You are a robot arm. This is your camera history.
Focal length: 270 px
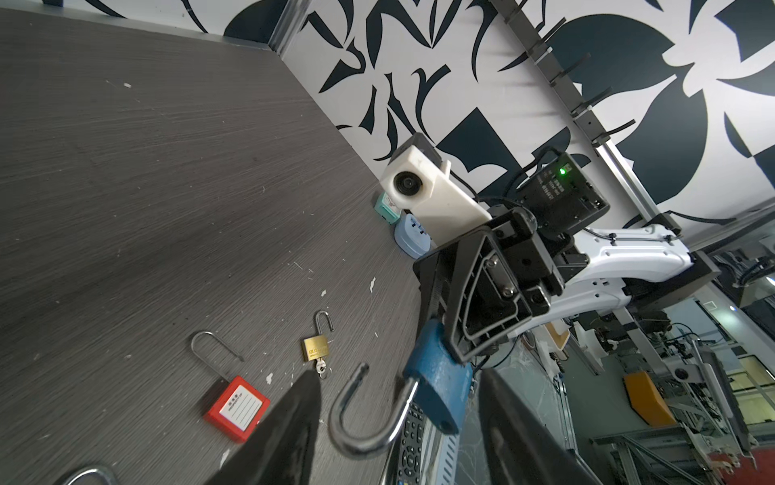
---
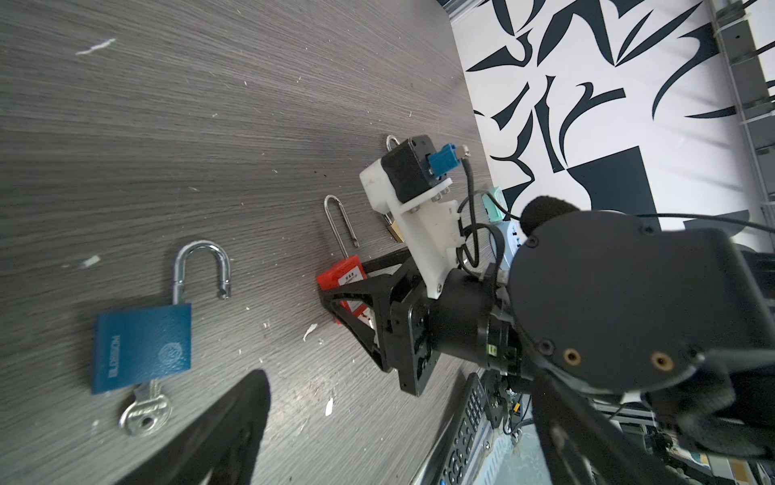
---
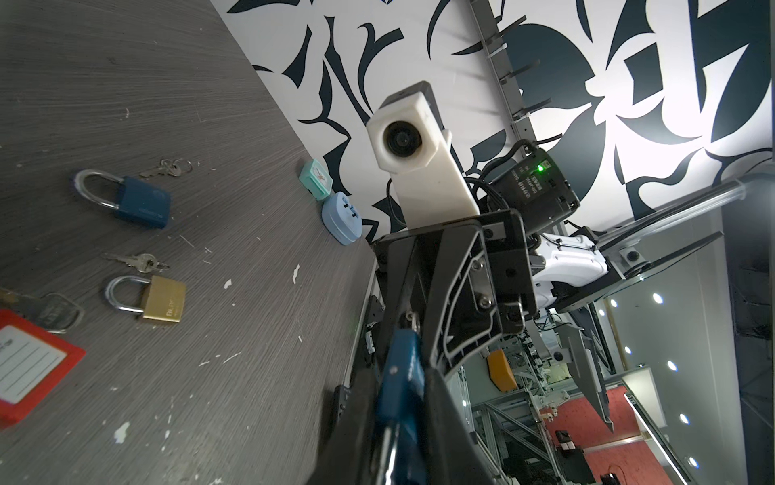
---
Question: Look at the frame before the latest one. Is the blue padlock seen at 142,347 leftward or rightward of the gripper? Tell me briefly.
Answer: Left!

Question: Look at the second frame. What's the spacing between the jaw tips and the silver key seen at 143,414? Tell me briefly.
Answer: About 14.2 cm.

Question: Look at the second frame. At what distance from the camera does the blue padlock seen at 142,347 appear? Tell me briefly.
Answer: Around 13.7 cm.

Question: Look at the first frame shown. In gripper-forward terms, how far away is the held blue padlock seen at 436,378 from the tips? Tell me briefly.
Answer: 2.1 cm ahead.

